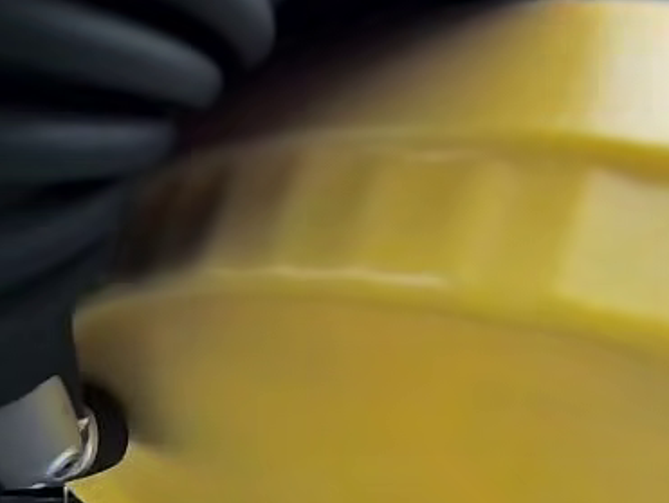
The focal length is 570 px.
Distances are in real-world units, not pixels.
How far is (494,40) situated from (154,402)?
0.085m

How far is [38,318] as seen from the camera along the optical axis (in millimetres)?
63

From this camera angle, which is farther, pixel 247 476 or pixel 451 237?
pixel 247 476

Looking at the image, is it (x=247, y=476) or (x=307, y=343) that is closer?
(x=307, y=343)

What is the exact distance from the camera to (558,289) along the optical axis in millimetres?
54

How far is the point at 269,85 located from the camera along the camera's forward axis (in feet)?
0.256

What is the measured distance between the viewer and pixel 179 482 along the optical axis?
0.126m

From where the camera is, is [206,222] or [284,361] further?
[284,361]

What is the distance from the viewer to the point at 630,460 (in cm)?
9.0

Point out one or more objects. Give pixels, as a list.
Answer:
- yellow dish [541, 420]

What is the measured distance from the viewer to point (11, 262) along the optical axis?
0.181 ft

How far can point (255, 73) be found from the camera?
8.0 centimetres

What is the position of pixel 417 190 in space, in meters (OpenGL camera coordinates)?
(0.008, 0.006, -0.062)

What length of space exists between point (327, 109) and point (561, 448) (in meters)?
0.065

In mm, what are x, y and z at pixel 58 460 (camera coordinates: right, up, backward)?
(-45, -34, -86)

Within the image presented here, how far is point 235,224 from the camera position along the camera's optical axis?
70 mm

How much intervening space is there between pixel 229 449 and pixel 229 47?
8.3 centimetres
